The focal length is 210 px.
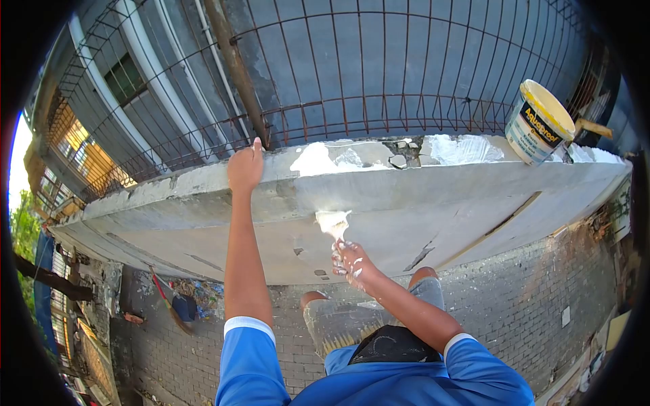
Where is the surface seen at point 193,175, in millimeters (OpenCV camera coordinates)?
(-380, -77, 496)

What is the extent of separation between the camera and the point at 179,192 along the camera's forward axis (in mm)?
475

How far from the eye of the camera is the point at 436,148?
1.440ft

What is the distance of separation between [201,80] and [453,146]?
1277 mm

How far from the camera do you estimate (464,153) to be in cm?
42.2

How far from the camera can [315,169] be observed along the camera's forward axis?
0.478 meters

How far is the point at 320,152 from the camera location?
0.478m

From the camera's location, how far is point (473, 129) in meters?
0.708

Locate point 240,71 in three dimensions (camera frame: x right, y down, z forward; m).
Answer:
(-0.299, -0.447, 0.558)

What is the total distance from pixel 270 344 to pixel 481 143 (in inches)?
24.85

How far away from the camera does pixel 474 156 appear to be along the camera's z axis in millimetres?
414

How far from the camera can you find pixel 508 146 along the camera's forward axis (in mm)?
411

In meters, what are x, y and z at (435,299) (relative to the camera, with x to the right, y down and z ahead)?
(0.339, 0.307, 0.551)

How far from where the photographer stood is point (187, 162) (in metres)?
0.820
